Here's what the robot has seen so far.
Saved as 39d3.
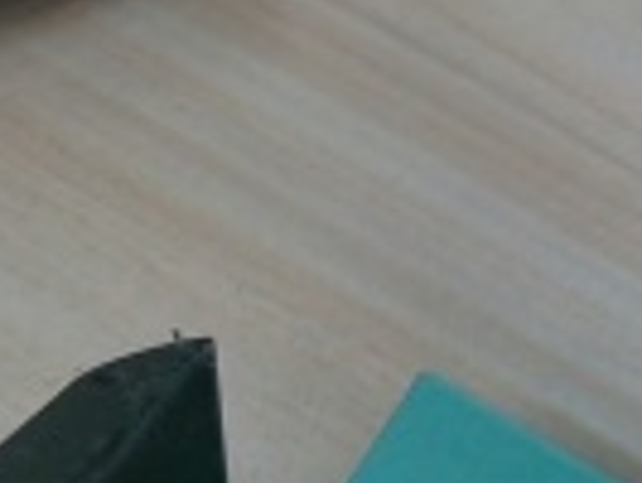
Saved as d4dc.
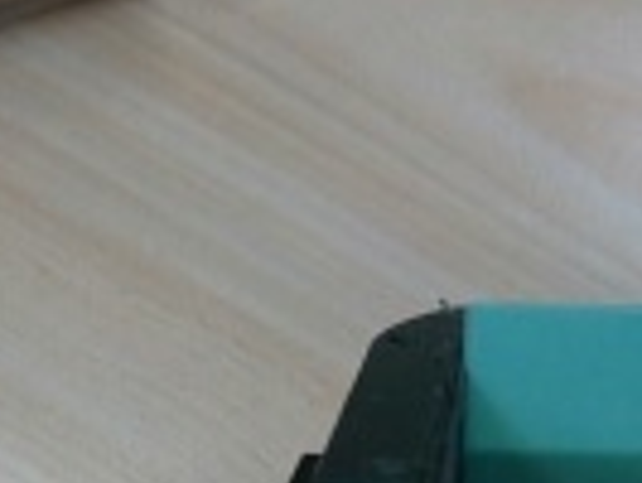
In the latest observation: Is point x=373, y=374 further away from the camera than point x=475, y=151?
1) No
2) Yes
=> 1) No
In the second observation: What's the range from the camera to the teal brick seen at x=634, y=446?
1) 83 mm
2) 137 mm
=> 1) 83 mm
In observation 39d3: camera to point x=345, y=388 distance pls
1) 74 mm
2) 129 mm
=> 2) 129 mm
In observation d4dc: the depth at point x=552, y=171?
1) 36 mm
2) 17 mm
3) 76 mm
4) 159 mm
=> 4) 159 mm
